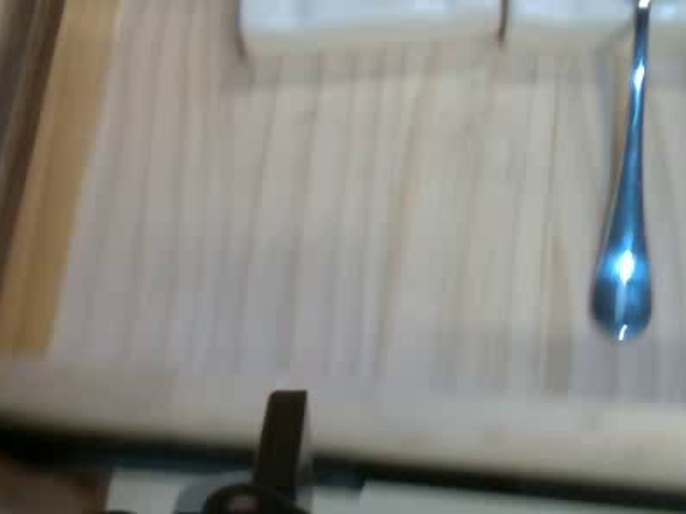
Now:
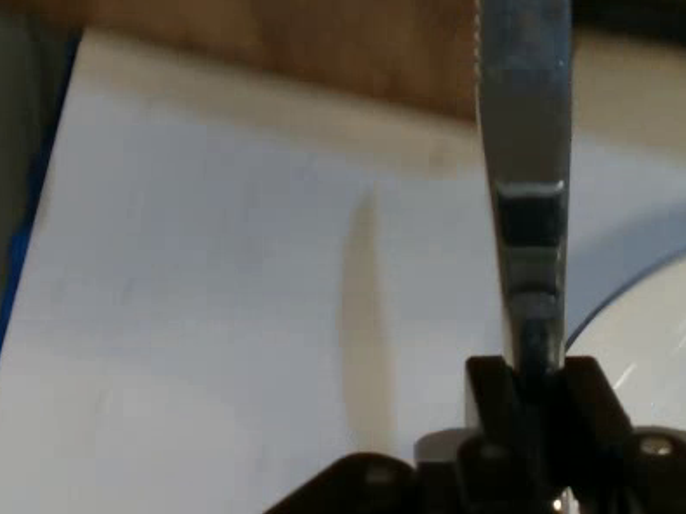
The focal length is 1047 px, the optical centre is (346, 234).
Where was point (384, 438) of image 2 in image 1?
out of view
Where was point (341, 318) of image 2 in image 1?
out of view
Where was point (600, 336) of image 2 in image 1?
out of view
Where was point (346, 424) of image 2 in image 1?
out of view
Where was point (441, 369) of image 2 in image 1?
out of view
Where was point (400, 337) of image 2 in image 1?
out of view
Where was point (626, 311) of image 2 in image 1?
out of view
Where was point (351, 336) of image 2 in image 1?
out of view
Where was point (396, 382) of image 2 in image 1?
out of view
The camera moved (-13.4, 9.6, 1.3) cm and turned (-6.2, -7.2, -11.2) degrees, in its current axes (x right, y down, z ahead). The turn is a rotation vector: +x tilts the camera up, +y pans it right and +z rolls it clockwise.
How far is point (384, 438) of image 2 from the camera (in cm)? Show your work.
Same point in image 1: out of view, so can't triangulate
Depth: about 37.6 cm
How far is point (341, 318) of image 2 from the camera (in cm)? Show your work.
Same point in image 1: out of view, so can't triangulate
Depth: about 39.1 cm
